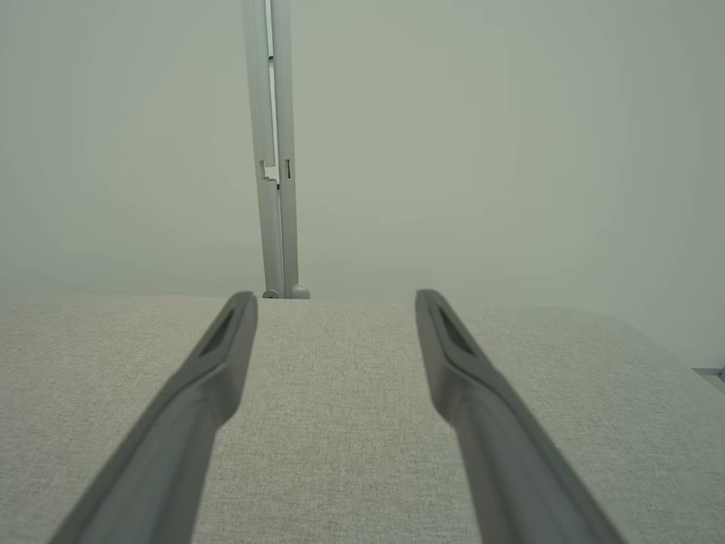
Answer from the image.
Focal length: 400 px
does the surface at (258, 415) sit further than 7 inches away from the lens Yep.
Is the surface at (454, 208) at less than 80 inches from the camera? Yep.
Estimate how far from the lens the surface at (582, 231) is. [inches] 32 inches.
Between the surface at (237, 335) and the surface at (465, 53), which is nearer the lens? The surface at (237, 335).
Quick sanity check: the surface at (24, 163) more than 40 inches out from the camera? Nope.
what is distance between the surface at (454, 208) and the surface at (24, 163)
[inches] 33 inches.
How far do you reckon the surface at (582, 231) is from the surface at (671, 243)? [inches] 7 inches.
